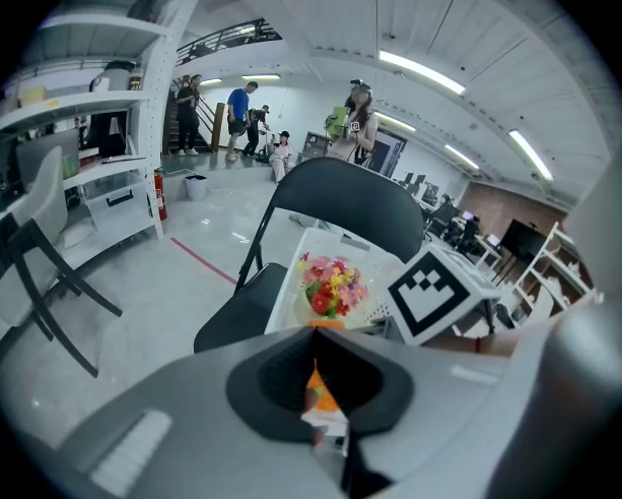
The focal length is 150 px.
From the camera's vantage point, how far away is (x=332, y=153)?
1241 mm

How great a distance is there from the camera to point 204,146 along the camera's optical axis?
2.879 m

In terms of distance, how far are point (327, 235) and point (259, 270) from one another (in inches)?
10.73

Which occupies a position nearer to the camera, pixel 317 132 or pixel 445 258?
pixel 445 258

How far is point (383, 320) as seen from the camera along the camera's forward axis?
0.419 feet

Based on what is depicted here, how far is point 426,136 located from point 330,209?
5.623 m

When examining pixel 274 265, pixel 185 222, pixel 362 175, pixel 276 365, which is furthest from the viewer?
pixel 185 222

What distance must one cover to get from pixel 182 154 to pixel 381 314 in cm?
403.8

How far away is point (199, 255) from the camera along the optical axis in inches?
37.55

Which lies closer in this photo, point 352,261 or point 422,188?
point 352,261

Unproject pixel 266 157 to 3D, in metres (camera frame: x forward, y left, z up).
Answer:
(3.187, 1.040, 2.154)

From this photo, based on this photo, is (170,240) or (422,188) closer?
(170,240)

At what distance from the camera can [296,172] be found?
0.403m

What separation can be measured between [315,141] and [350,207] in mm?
3950

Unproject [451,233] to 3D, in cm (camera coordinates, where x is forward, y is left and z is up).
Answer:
(385.9, -446.5, 53.0)

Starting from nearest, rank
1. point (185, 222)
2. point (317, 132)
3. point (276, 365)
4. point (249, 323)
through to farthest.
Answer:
1. point (276, 365)
2. point (249, 323)
3. point (185, 222)
4. point (317, 132)

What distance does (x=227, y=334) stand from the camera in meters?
0.303

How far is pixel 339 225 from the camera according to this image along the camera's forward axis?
41.4 cm

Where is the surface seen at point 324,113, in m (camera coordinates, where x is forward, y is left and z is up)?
(3.032, -0.315, 3.348)

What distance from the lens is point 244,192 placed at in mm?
2107

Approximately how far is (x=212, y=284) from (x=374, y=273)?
890 mm

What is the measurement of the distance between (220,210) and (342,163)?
61.57 inches

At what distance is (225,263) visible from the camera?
3.224 feet
